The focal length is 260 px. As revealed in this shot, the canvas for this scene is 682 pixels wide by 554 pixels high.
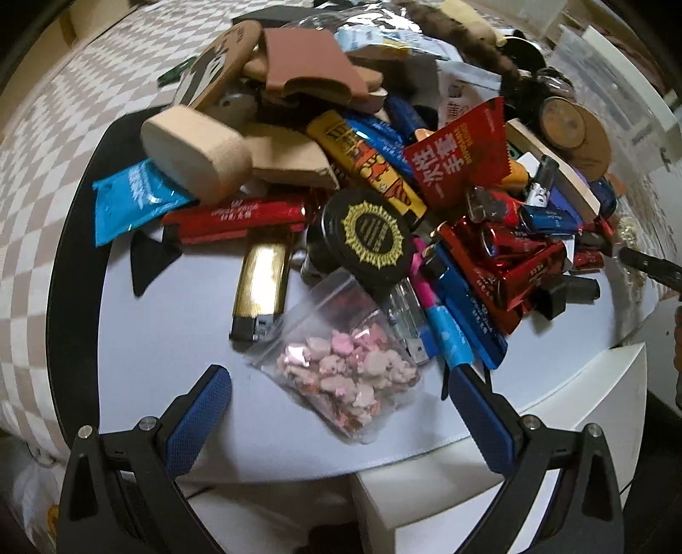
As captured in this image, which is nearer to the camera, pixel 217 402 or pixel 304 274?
pixel 217 402

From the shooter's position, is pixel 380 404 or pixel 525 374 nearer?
pixel 380 404

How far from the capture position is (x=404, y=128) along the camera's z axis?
0.141 m

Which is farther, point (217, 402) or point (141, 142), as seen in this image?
point (141, 142)

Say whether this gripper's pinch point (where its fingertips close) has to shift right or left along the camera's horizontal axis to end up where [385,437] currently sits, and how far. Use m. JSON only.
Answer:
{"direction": "right", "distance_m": 0.025}

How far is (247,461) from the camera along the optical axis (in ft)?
0.340

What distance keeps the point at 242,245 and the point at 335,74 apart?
0.096 metres

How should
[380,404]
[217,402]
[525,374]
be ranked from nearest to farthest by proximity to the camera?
[217,402] → [380,404] → [525,374]

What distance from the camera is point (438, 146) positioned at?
0.339 ft

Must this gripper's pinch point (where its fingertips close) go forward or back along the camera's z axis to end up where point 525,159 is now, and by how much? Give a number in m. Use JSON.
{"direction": "forward", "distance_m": 0.028}

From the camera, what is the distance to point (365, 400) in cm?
11.0

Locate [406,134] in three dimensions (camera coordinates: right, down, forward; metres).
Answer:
(0.044, -0.099, 0.139)

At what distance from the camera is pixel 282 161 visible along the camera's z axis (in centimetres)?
11.7

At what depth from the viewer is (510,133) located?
0.560 ft

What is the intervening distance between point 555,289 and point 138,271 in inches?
9.81

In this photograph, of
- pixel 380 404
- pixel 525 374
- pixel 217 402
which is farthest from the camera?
pixel 525 374

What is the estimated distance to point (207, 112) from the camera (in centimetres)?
11.5

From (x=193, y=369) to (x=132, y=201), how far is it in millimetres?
100

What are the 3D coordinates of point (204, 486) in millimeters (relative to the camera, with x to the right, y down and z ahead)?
(-72, 106, 97)

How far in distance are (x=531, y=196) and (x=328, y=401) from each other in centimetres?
20.4

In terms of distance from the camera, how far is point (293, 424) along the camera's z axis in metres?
0.111

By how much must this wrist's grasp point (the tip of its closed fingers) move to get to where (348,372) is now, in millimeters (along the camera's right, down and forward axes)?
(5, 1, -21)

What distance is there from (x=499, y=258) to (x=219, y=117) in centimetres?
18.3

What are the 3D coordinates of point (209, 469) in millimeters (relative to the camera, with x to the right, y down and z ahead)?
(-66, 92, 98)

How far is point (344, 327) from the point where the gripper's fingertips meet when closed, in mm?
24

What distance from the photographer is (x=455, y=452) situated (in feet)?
0.385

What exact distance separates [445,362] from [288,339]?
0.282 ft
